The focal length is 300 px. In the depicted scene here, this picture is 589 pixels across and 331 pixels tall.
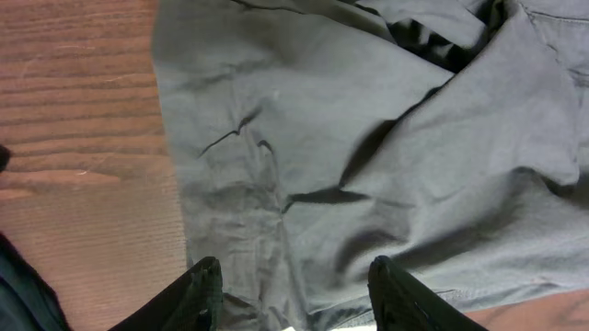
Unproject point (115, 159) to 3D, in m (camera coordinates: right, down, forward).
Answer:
(-0.129, -0.004, 0.211)

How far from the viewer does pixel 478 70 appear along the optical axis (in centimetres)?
21.9

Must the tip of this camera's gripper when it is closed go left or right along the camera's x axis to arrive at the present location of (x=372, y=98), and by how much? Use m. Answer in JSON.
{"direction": "right", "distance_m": 0.056}

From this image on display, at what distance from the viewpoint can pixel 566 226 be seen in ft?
0.80

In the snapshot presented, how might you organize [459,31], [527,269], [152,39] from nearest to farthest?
[152,39] → [459,31] → [527,269]

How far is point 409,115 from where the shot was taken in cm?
21.9

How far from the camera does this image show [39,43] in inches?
7.33

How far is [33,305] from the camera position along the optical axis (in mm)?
221

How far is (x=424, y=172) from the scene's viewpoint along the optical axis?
0.763 feet

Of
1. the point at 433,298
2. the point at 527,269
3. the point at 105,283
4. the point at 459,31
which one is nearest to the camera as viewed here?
the point at 433,298

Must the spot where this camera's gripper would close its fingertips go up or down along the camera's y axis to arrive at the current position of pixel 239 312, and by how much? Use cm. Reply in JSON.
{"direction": "down", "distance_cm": 8.7}

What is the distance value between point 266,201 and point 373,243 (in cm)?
9.4

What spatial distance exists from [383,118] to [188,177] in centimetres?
15.1

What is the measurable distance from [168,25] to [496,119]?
0.821 feet

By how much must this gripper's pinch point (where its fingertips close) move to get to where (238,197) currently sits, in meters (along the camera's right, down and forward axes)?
(-0.043, -0.010, 0.134)

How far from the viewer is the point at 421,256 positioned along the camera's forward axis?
0.25 meters

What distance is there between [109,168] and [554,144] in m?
0.35

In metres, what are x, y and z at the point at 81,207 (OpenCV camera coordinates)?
(-0.157, 0.030, 0.216)

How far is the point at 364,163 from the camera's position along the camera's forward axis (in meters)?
0.23

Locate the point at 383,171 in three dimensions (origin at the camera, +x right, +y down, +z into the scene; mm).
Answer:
(66, 4, 230)

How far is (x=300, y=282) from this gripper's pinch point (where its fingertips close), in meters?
0.17

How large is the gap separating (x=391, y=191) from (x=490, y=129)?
0.09m

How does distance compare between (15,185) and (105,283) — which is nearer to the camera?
(15,185)

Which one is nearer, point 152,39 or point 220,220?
point 152,39

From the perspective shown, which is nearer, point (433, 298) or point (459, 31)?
point (433, 298)

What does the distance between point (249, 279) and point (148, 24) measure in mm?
199

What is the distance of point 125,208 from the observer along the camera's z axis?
221 mm
